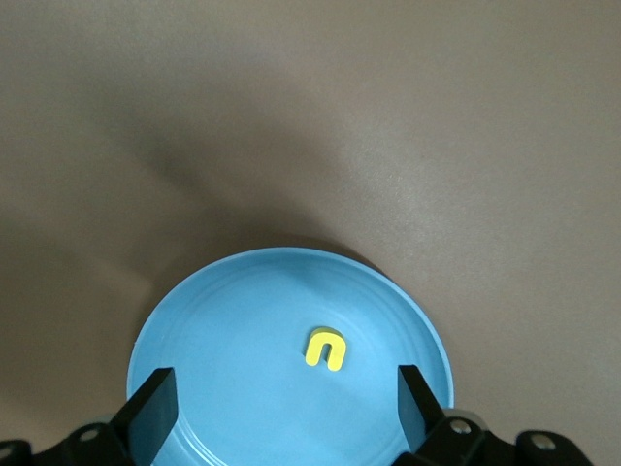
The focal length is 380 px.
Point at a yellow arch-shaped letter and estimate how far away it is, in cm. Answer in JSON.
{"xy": [324, 335], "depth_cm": 23.1}
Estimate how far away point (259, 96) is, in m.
0.217
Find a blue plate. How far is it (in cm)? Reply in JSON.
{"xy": [234, 327], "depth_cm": 23.6}
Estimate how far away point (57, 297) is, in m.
0.240
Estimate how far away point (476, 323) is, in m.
0.240
